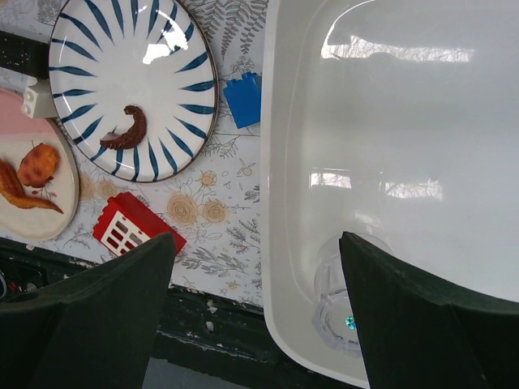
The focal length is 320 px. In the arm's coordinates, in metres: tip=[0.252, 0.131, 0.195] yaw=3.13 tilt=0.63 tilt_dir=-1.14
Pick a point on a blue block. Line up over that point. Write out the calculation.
Blue block: pixel (242, 93)
Where the gripper would land: (313, 165)
Gap right in the picture ≈ -0.062 m
Gap up in the picture ≈ 0.066 m
Picture right, in the arm's axes = (cos(yaw), sin(yaw)) = (cos(3.13), sin(3.13)) = (-1.000, 0.012)
Picture up, in the arm's axes = (-sin(yaw), cos(yaw)) = (-0.012, -1.000)
Move = gap right · picture right + gap up · picture up = -0.062 · (-1.000, 0.012) + 0.066 · (-0.012, -1.000) = (0.061, -0.067) m
Target = tip + move = (0.252, 0.131) + (0.061, -0.067) = (0.313, 0.064) m
Length of the move = √(0.061² + (-0.067)²) = 0.091 m
Lined up to begin with (within 0.02 m)? 0.091 ≥ 0.02, so no
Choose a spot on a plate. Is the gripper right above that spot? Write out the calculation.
Plate: pixel (139, 53)
Where the gripper would land: (313, 165)
Gap right in the picture ≈ -0.181 m
Gap up in the picture ≈ 0.107 m
Picture right, in the arm's axes = (cos(yaw), sin(yaw)) = (cos(3.13), sin(3.13)) = (-1.000, 0.012)
Picture up, in the arm's axes = (-sin(yaw), cos(yaw)) = (-0.012, -1.000)
Move = gap right · picture right + gap up · picture up = -0.181 · (-1.000, 0.012) + 0.107 · (-0.012, -1.000) = (0.180, -0.109) m
Target = tip + move = (0.252, 0.131) + (0.180, -0.109) = (0.432, 0.022) m
Length of the move = √(0.180² + (-0.109)²) = 0.210 m
Lined up (within 0.02 m)? 0.210 ≥ 0.02, so no
